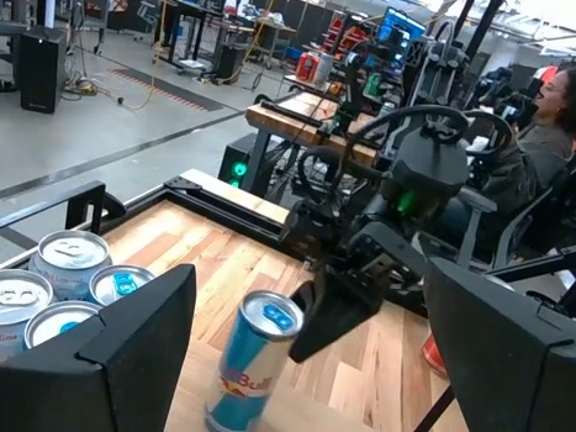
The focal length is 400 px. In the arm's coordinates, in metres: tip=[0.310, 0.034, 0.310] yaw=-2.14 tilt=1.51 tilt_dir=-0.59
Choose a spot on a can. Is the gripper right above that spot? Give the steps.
Can: at (6, 295)
Where the gripper would land: below the image
Gap right in the image ≈ -0.148 m
Gap up in the image ≈ 0.131 m
Image right, in the arm's axes = (cos(yaw), sin(yaw)) = (cos(-2.14), sin(-2.14)) = (-0.539, -0.842)
Image up, in the arm's axes = (-sin(yaw), cos(yaw)) = (0.842, -0.539)
Move = gap right × image right + gap up × image up = -0.148 × (-0.539, -0.842) + 0.131 × (0.842, -0.539) = (0.190, 0.054) m
Goal = tip + move = (0.310, 0.034) + (0.190, 0.054) = (0.500, 0.088) m
Distance to move = √(0.190² + 0.054²) = 0.198 m
Lined up (within 0.02 m)? 0.198 ≥ 0.02, so no
